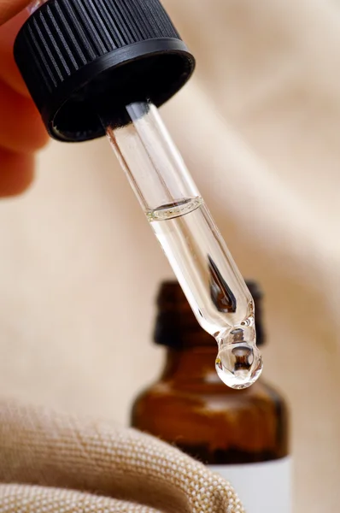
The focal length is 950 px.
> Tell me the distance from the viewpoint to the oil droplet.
~10.7 centimeters
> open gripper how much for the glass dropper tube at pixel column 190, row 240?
~0.7 centimeters
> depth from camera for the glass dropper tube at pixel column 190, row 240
~11.2 centimeters
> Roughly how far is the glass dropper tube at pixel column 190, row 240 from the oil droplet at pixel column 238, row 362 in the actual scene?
~1.6 centimeters
